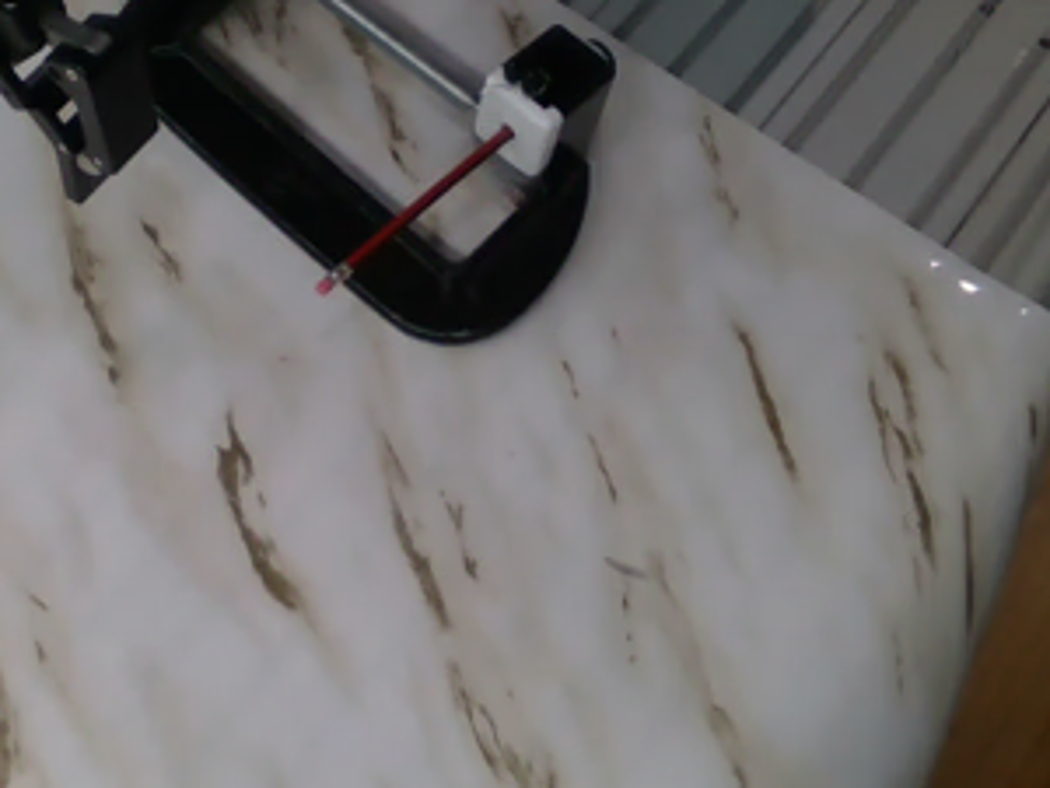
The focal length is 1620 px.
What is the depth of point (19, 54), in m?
0.567
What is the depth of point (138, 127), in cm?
58.7
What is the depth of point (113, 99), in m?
0.563
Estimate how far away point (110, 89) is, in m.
0.561
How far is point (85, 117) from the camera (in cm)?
56.2
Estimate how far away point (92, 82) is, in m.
0.548
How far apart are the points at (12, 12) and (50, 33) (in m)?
0.015
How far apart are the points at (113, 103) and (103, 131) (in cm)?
1.1
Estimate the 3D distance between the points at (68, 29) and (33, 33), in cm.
1.4
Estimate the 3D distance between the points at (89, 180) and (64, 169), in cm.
1.0
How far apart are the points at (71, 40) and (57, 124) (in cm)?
4.8
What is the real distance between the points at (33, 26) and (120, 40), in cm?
3.2
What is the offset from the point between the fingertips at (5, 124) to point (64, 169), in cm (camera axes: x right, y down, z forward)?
3.0, 2.1, -3.8
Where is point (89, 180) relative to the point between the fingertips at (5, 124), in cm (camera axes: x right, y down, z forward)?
3.8, 2.5, -3.5
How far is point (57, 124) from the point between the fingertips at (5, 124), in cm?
7.4
